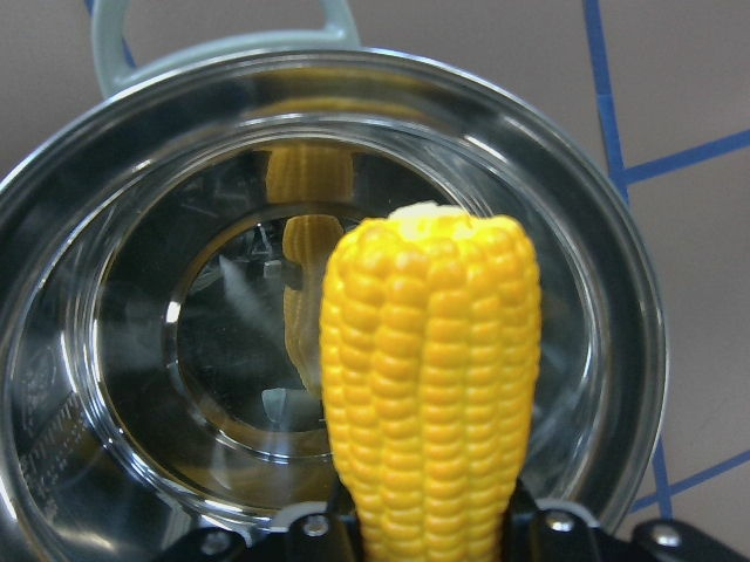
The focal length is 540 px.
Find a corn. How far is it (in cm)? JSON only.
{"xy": [430, 316], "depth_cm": 9.9}
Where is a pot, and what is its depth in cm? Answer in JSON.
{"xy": [162, 412], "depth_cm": 26.9}
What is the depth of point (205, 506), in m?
0.26
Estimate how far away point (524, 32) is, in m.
0.29
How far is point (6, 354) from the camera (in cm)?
15.5
